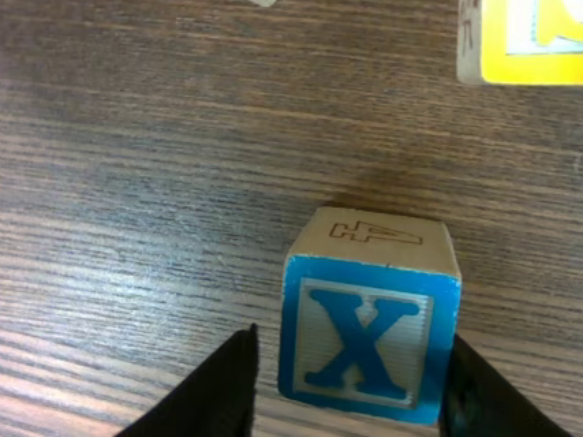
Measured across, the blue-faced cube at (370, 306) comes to 3.1 cm.
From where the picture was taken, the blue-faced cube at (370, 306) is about 7.8 cm away.
